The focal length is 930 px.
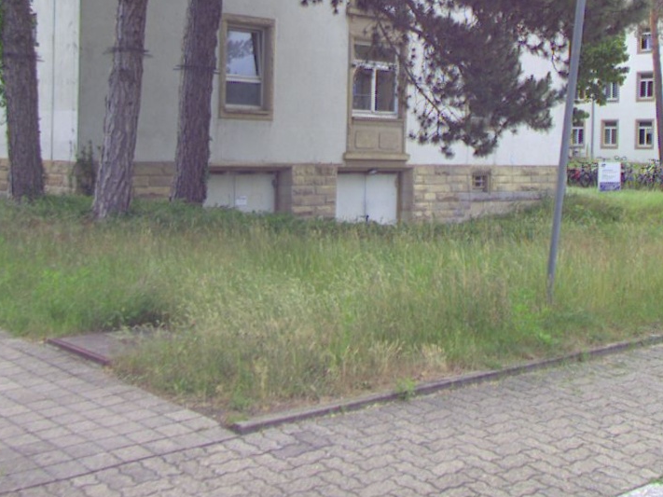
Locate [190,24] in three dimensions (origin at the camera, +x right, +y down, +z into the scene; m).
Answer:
(-2.36, -3.60, 15.09)

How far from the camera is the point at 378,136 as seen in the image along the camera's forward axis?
2350 cm

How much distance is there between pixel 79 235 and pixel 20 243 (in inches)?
41.4

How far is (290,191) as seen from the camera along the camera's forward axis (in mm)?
21844

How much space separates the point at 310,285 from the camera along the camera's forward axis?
6751 millimetres

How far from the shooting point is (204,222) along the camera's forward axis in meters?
11.7

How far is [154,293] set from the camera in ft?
22.5

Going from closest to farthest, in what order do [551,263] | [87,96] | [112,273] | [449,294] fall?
[449,294], [112,273], [551,263], [87,96]

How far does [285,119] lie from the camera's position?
21537 mm

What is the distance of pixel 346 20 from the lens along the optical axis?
2247 cm

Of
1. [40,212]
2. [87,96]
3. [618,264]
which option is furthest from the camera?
[87,96]

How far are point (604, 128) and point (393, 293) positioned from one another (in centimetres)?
7082

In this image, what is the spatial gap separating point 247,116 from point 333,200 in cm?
328

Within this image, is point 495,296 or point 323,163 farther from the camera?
point 323,163

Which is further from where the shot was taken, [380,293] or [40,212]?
[40,212]

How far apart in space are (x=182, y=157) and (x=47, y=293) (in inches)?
333

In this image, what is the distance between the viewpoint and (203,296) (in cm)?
668

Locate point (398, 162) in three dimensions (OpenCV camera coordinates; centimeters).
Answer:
(173, -217, 2415)

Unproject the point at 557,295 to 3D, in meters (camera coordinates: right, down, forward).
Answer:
(1.76, 0.34, 7.39)

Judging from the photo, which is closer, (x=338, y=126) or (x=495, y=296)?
(x=495, y=296)

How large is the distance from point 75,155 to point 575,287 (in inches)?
501

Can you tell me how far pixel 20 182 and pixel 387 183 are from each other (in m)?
12.0

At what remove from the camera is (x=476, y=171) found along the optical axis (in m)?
26.3
